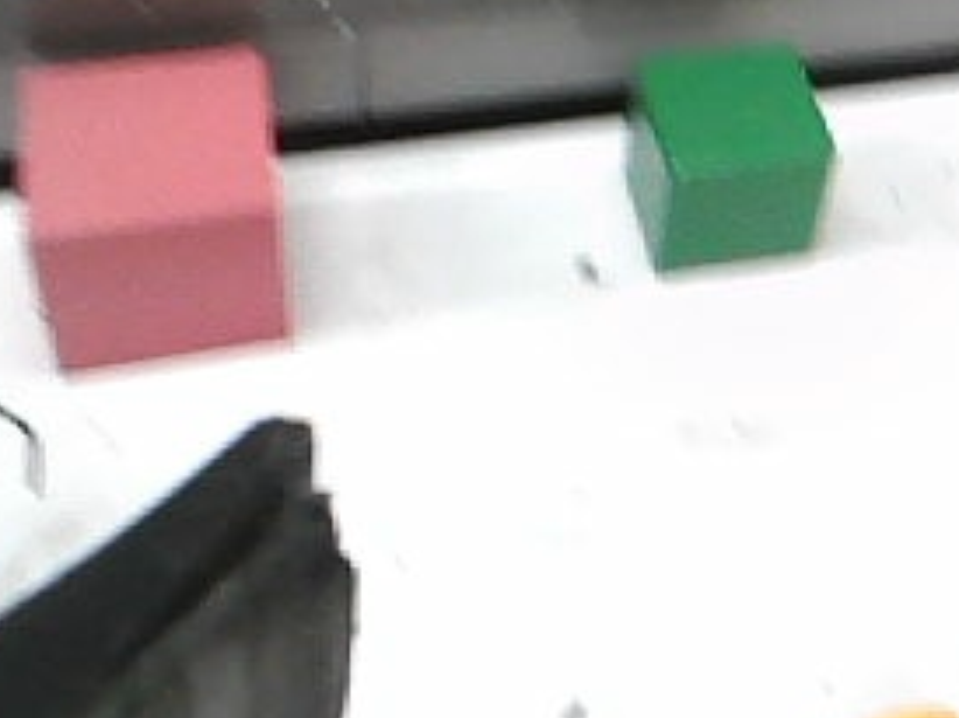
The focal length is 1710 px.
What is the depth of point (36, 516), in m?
0.429
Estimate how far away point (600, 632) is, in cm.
42.5
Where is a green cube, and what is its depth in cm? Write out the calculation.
Location: (726, 127)
Edges: (714, 50), (745, 258)
Size in pixels = √((745 - 714)² + (258 - 50)²) = 210 px
Real size ≈ 6.1 cm
Depth = focal length · real size / size in pixels = 1710 · 6.1 / 210 = 49.7 cm
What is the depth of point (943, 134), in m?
0.559
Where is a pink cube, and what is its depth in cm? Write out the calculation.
Location: (145, 152)
Edges: (136, 56), (165, 356)
Size in pixels = √((165 - 136)² + (356 - 56)²) = 301 px
Real size ≈ 8.0 cm
Depth = focal length · real size / size in pixels = 1710 · 8.0 / 301 = 45.4 cm
